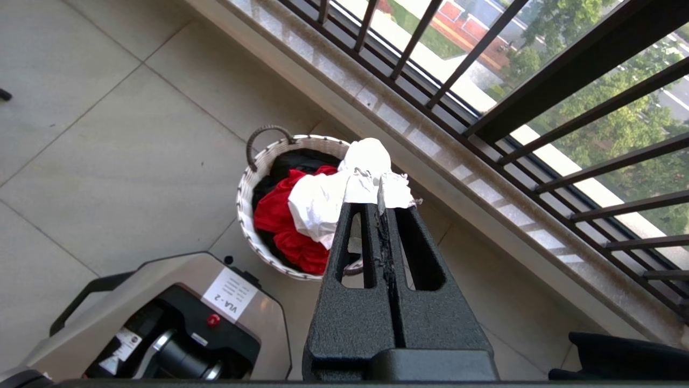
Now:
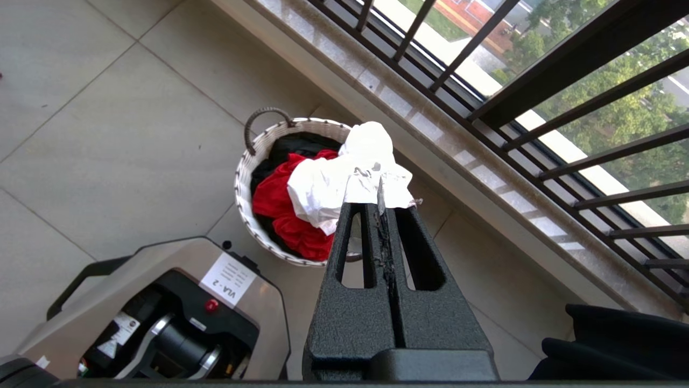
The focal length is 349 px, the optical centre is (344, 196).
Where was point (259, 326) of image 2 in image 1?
[260, 341]
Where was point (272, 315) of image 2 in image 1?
[273, 330]
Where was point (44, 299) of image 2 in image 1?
[47, 315]
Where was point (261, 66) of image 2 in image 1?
[263, 85]
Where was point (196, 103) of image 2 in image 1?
[199, 121]
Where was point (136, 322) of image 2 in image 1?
[138, 338]
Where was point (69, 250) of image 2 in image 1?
[73, 267]
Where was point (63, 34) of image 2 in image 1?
[73, 57]
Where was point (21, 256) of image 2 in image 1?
[26, 272]
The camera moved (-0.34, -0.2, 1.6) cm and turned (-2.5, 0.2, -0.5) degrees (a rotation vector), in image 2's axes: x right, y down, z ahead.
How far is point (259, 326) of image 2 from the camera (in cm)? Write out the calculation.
In image 1: (260, 341)
Lens distortion: small
With the camera's turn undone = (260, 341) rotated by (2.5, -0.2, 0.5) degrees = (259, 323)
Shift in y = 323 - 326 = -3 px, too small to triangulate
Estimated depth: about 76.2 cm
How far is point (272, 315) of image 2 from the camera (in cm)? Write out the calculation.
In image 1: (273, 330)
Lens distortion: small
With the camera's turn undone = (273, 330) rotated by (2.5, -0.2, 0.5) degrees = (272, 312)
Shift in y = 312 - 315 = -3 px, too small to triangulate
Estimated depth: about 77.9 cm
